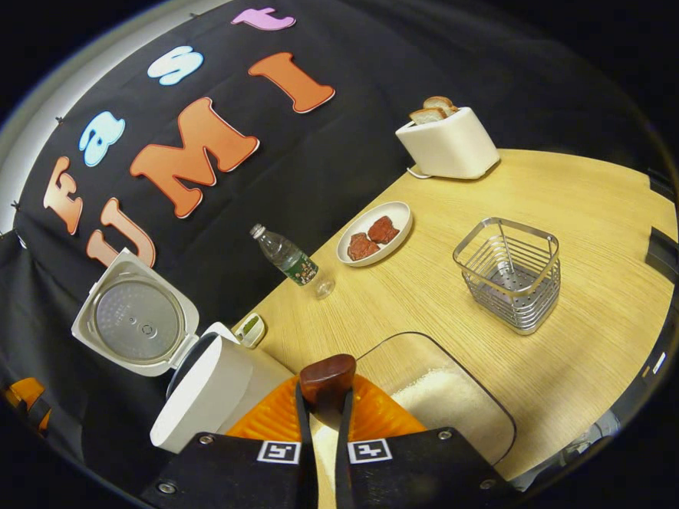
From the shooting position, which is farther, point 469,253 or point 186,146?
point 186,146

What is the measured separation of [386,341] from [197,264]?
0.69 m

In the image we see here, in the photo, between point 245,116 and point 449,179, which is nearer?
point 449,179

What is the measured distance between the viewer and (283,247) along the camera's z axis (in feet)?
1.53

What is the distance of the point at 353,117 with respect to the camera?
68.3cm

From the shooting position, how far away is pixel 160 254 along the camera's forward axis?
2.228 feet

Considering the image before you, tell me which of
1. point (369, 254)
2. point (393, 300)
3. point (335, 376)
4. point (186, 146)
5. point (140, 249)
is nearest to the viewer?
point (335, 376)

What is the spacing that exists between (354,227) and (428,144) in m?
0.30

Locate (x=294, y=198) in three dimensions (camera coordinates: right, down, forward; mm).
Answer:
(-138, -197, 739)

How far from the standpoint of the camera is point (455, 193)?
0.47 meters

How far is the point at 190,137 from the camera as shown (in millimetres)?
565

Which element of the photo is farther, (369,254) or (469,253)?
(369,254)

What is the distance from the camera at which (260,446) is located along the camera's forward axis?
2.20 inches

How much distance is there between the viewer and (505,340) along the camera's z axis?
0.20 meters

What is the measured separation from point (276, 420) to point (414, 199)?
596 mm

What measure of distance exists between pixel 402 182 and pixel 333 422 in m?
0.75

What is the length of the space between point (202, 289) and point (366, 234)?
60.9 centimetres

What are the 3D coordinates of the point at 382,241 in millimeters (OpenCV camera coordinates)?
(89, -32, 507)

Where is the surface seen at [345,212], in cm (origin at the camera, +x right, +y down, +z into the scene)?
(2.1, -15.6, 79.8)

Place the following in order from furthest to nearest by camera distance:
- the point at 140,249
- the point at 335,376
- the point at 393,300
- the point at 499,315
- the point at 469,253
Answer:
the point at 140,249 → the point at 393,300 → the point at 469,253 → the point at 499,315 → the point at 335,376

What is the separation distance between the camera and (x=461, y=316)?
0.27m

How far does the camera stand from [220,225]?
2.312 feet

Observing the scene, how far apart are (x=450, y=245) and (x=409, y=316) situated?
0.15 meters
